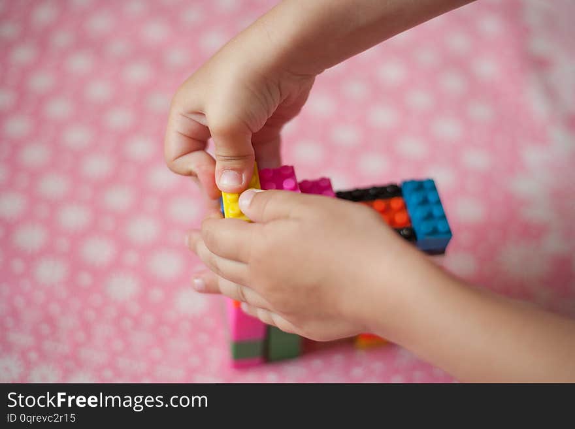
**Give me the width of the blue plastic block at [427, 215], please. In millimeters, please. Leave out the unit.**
14

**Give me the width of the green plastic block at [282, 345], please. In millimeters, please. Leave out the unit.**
16

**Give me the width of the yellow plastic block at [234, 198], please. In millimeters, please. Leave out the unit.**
16

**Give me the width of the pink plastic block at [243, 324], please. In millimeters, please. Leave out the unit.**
13

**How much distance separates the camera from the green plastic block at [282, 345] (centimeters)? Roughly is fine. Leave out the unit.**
39

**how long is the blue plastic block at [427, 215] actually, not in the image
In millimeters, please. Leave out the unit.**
31

